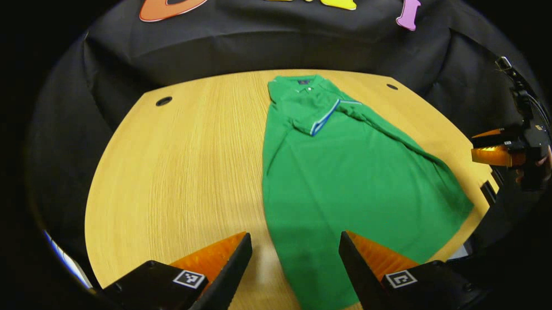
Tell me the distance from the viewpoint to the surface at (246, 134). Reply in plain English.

That's 29.5 cm.

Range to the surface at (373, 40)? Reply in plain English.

About 50.0 cm from the camera.

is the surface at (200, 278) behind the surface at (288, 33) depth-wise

No.

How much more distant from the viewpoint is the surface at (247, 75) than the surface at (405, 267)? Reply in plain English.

I'd say 45.6 cm.

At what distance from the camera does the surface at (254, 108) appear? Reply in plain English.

Depth: 35.8 cm.

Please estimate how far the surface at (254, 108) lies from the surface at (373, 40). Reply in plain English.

Close to 62.6 cm.

